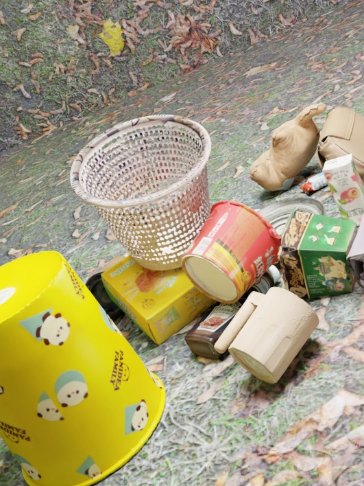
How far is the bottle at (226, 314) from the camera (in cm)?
99.8
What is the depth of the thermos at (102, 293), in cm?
120.5
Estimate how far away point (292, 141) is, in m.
1.274
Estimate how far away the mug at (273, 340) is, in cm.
86.6
